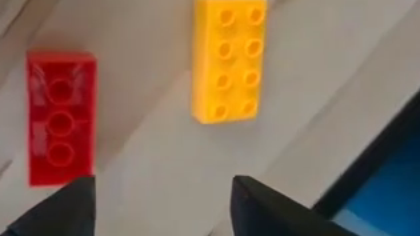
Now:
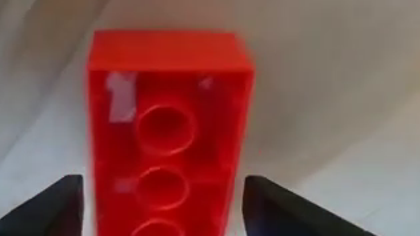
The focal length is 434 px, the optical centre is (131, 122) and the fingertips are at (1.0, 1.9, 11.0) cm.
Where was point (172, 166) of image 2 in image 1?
[64, 111]
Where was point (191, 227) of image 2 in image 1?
[77, 147]
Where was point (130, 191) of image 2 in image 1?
[48, 124]
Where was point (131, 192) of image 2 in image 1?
[49, 125]
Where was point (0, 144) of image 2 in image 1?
out of view
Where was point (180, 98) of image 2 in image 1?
[67, 76]
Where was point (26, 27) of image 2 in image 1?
out of view
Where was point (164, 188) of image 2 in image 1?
[65, 123]
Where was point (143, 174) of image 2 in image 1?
[55, 114]
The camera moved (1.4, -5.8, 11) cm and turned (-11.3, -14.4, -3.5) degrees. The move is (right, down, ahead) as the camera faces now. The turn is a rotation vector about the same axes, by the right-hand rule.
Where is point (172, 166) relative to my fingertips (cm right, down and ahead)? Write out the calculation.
Match in image 1: (64, 111)
Lens distortion: small
Corrected for the turn = (64, 111) rotated by (11.3, 14.4, 3.5) degrees = (177, 23)
Shift in y = 23 - 166 = -143 px
Pixels from centre = 23 - 122 = -99 px
Depth = (focal length * move down - pixels from centre * move ahead) / shift = (434 * (-5.8) - (-99) * 11) / (-143) = (-2517.2 - (-1089)) / (-143) = -1428.2 / (-143) = 10.0 cm
Right of the camera = (x - centre x) * depth / focal length = (172 - 131) * 10.0 / 434 = 0.9 cm
Down from the camera = (y - centre y) * depth / focal length = (166 - 122) * 10.0 / 434 = 1.0 cm
Offset = (right, down, depth) - fingertips = (0.9, 1.0, 10.0) - (1.0, 1.9, 11.0) = (-0.1, -0.9, -1.0) cm
Between the fingers? maybe
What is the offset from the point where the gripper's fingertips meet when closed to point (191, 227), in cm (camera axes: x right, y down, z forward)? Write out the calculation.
Match in image 1: (77, 147)
Lens distortion: small
Corrected for the turn = (77, 147) rotated by (11.3, 14.4, 3.5) degrees = (188, 61)
Shift in y = 61 - 227 = -166 px
Pixels from centre = 61 - 122 = -61 px
Depth = (focal length * move down - pixels from centre * move ahead) / shift = (434 * (-5.8) - (-61) * 11) / (-166) = (-2517.2 - (-671)) / (-166) = -1846.2 / (-166) = 11.1 cm
Right of the camera = (x - centre x) * depth / focal length = (191 - 131) * 11.1 / 434 = 1.5 cm
Down from the camera = (y - centre y) * depth / focal length = (227 - 122) * 11.1 / 434 = 2.7 cm
Offset = (right, down, depth) - fingertips = (1.5, 2.7, 11.1) - (1.0, 1.9, 11.0) = (0.5, 0.8, 0.1) cm
Between the fingers? yes
